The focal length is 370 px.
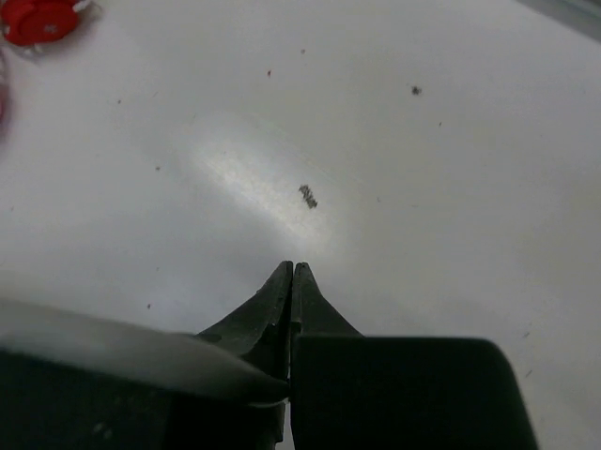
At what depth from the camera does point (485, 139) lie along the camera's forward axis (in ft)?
1.280

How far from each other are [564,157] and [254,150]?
33.3 cm

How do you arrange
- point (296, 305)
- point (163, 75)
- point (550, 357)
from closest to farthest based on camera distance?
point (296, 305) < point (550, 357) < point (163, 75)

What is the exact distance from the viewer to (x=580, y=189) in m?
0.369

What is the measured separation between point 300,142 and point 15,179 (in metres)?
0.383

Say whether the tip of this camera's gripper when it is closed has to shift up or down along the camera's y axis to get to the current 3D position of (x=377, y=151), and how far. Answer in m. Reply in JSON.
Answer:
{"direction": "up", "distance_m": 0.098}

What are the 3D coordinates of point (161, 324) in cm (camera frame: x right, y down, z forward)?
(-16.9, 11.8, 42.3)

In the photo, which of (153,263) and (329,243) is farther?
(153,263)

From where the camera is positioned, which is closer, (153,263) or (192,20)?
(153,263)

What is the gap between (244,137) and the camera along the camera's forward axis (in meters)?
0.435

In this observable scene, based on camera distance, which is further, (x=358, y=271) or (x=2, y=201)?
(x=2, y=201)

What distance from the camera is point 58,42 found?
49.6cm

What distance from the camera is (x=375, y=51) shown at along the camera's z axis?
1.386 feet

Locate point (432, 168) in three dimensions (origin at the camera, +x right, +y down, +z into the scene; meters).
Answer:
(0.133, -0.058, 0.395)

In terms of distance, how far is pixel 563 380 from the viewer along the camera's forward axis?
1.147ft

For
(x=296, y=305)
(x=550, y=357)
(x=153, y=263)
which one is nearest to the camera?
(x=296, y=305)

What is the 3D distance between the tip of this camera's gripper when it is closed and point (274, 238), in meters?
0.266

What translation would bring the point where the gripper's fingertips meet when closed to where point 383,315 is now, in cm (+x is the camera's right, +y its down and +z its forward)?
(8.4, 7.8, 23.5)

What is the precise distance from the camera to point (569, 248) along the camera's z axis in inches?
14.31

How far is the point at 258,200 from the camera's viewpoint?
42.2 centimetres

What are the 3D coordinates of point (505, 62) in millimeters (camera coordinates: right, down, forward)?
(214, -175, 397)

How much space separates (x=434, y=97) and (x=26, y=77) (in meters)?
0.534

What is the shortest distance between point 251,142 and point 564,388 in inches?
16.17

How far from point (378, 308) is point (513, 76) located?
28.9 centimetres

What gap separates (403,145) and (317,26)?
7.07 inches

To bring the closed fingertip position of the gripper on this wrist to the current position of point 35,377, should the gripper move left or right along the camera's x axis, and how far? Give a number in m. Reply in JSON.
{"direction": "left", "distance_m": 0.017}

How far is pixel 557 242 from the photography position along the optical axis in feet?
1.200
